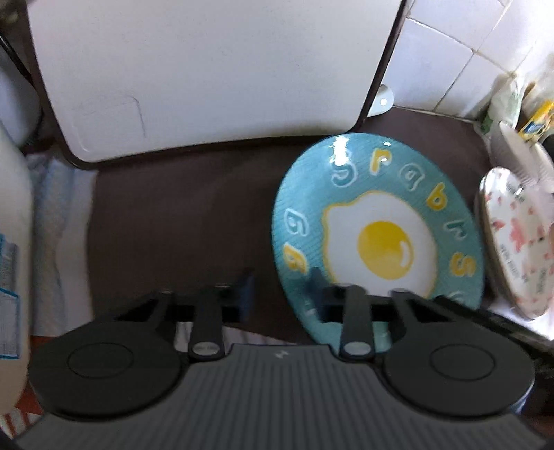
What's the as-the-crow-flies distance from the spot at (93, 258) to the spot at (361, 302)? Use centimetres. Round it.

17 centimeters

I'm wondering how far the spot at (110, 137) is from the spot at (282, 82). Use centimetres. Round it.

12 centimeters

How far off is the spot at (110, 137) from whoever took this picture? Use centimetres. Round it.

15 centimeters

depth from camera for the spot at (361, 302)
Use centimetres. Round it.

9 centimeters

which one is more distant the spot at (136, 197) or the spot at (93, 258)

the spot at (136, 197)

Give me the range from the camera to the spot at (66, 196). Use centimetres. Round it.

15 centimeters

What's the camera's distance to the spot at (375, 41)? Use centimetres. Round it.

14 centimeters

